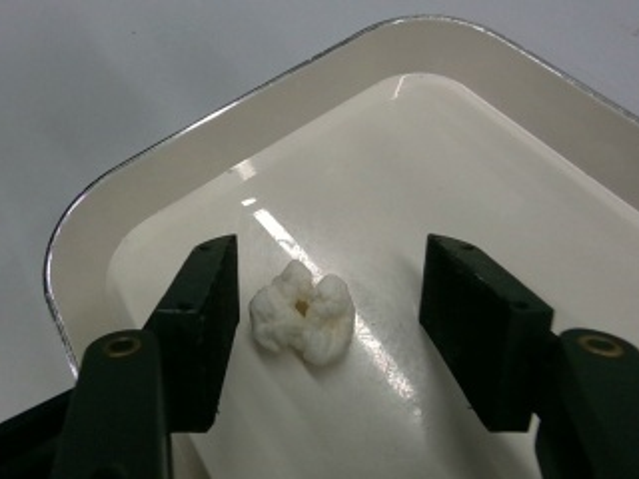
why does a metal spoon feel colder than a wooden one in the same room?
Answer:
metal conducts heat away from your hand faster than wood does.
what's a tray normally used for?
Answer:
holding or carrying things
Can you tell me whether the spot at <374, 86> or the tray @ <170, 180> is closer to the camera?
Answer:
the tray @ <170, 180>
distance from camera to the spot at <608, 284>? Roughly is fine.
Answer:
4 in
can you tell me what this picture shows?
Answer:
a black gripper is open around a small, puffy white piece that looks like popcorn, lying in a shiny white tray with a dark metallic-looking rim.
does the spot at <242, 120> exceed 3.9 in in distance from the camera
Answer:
yes
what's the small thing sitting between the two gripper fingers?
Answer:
it looks like a piece of popped popcorn.
